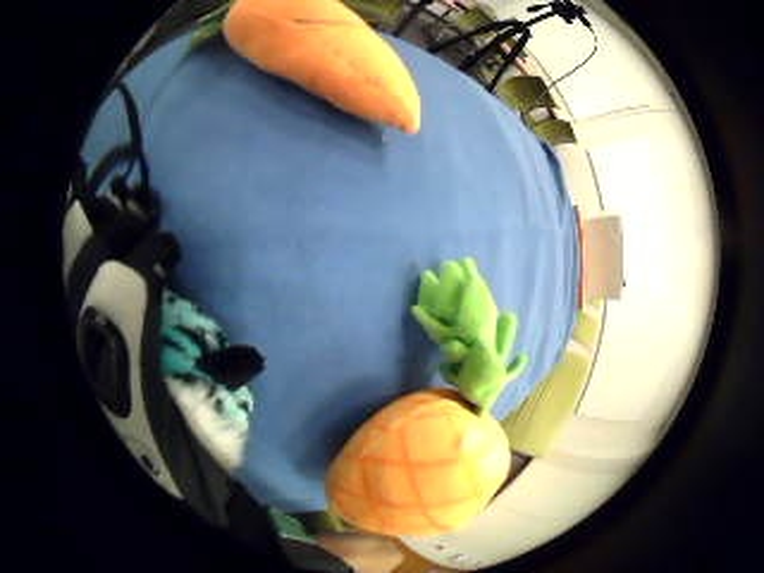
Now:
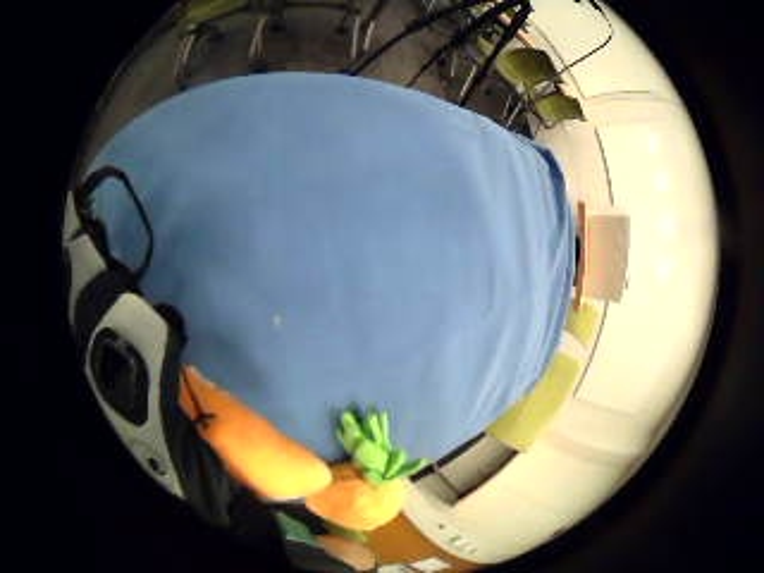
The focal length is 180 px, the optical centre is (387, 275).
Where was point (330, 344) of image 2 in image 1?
[433, 169]
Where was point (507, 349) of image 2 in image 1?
[544, 279]
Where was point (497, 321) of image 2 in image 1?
[535, 237]
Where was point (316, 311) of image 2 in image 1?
[426, 139]
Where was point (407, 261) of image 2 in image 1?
[476, 146]
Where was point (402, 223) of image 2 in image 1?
[470, 125]
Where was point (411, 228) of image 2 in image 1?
[475, 130]
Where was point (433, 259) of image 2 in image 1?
[490, 154]
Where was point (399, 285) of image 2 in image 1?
[474, 156]
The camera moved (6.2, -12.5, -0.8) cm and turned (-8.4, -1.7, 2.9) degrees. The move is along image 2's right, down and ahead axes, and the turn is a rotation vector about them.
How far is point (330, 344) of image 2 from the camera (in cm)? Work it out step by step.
In image 1: (433, 169)
Lens distortion: too large to triangulate
Depth by eye ≈ 9.9 cm
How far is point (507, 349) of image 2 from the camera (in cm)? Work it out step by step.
In image 1: (544, 279)
Lens distortion: too large to triangulate
Depth by eye ≈ 18.8 cm
